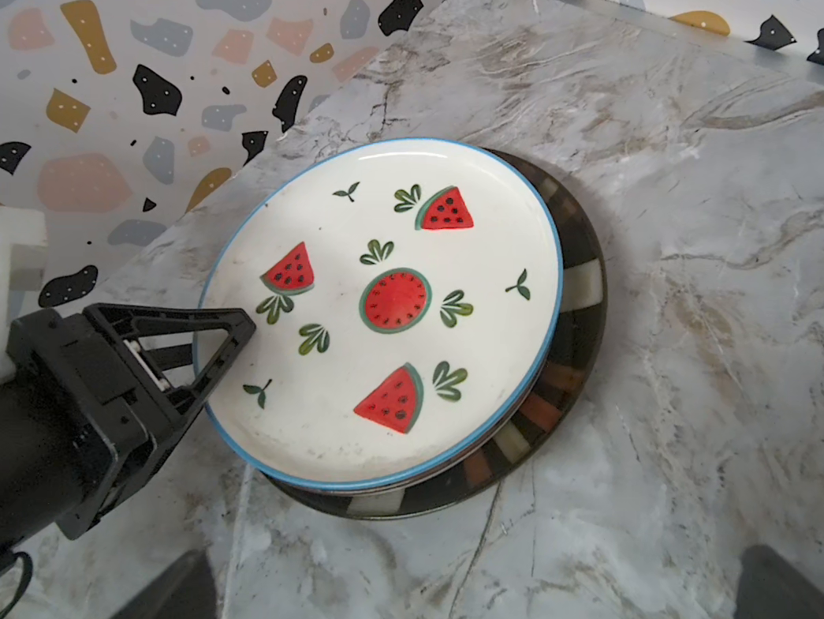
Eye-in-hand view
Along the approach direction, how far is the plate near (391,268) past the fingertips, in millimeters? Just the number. 215
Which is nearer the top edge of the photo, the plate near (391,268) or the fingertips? the plate near (391,268)
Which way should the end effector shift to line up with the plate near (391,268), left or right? left
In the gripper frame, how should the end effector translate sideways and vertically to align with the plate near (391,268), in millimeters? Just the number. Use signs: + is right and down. -53, 47
